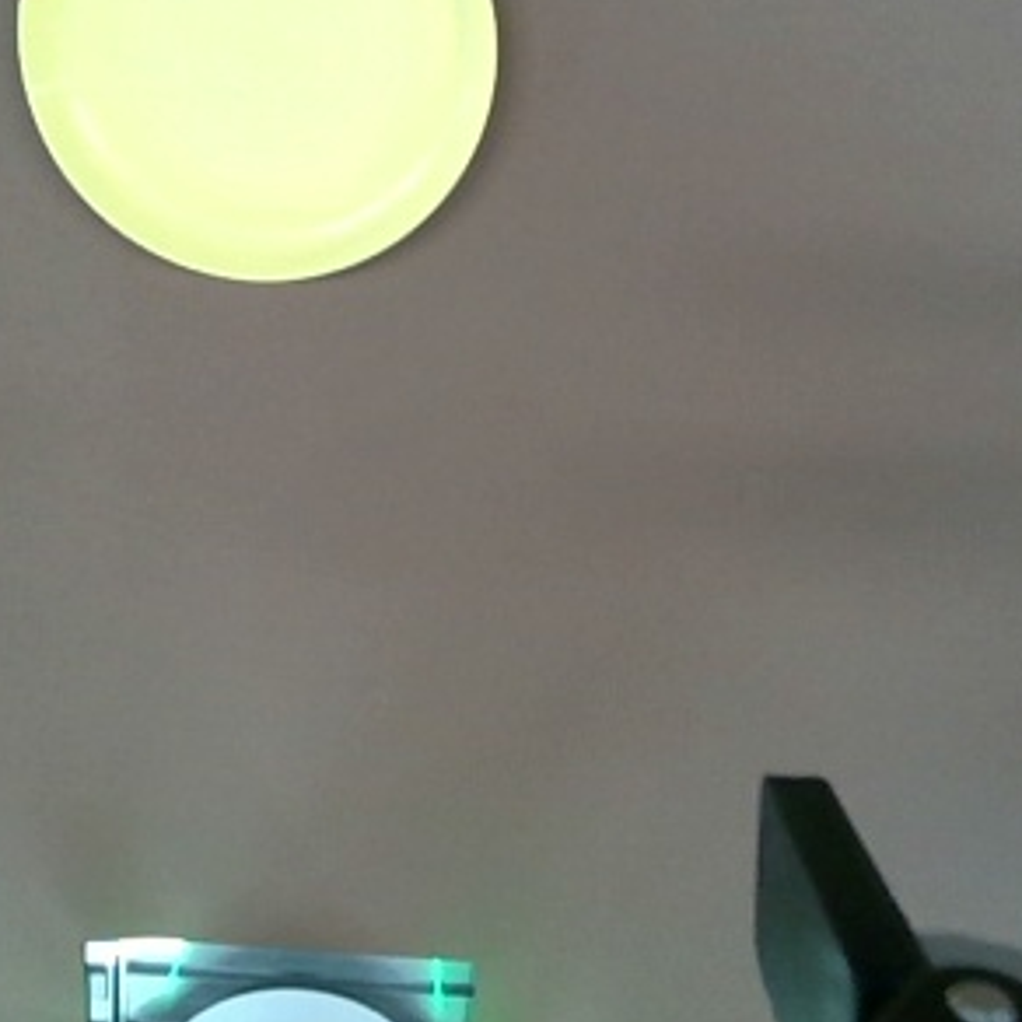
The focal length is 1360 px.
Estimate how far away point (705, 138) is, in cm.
55.2
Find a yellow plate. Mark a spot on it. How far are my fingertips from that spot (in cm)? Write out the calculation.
Where the fingertips would meet: pixel (374, 810), depth ≈ 16.4 cm
Yellow plate: pixel (257, 12), depth ≈ 53.3 cm
Ahead = object depth − fingertip depth = 53.3 − 16.4 = 36.9 cm
Right of the fingertips ≈ -7.0 cm
Down from the fingertips ≈ -18.0 cm
Distance = √(ahead² + right² + down²) = √(36.9² + (-7.0)² + (-18.0)²) = 41.6 cm
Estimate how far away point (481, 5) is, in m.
0.525
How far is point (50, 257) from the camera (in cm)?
56.7
